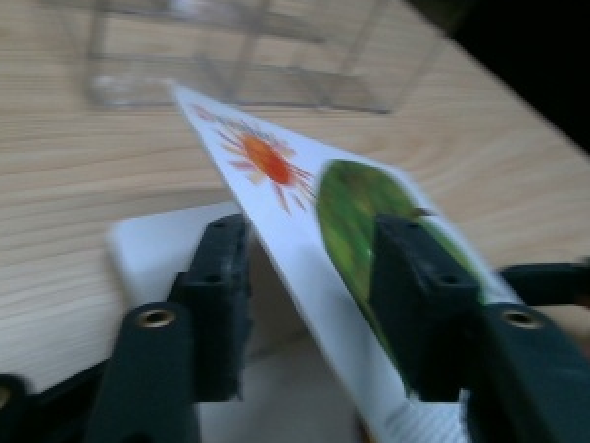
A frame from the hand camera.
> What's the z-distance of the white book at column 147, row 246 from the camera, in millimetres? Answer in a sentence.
The z-distance from the camera to the white book at column 147, row 246 is 167mm.
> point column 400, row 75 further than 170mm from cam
yes
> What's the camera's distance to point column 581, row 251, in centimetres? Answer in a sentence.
Relative to the camera, point column 581, row 251 sits at a depth of 33.8cm.
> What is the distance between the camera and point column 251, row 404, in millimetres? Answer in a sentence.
Looking through the camera, point column 251, row 404 is about 145mm away.
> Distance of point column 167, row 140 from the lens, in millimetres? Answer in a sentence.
Seen from the camera, point column 167, row 140 lies at a depth of 216mm.
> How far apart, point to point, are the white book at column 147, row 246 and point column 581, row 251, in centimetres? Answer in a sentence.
A straight line from the white book at column 147, row 246 to point column 581, row 251 would be 32.7cm long.
